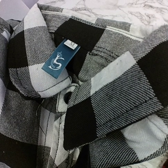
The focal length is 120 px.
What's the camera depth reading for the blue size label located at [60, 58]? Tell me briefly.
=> Roughly 11 centimetres.
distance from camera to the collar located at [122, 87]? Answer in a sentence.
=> The camera is 7 centimetres from the collar located at [122, 87].
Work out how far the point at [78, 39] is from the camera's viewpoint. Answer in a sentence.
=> It's roughly 11 centimetres from the lens.
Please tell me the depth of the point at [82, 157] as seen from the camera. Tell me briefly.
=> Roughly 7 centimetres.
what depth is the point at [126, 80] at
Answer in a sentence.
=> That's 7 centimetres.
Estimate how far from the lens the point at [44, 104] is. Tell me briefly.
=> Approximately 13 centimetres.
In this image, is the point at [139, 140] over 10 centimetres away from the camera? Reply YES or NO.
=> NO.
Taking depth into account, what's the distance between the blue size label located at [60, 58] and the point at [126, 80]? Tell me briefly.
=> Looks like 7 centimetres.
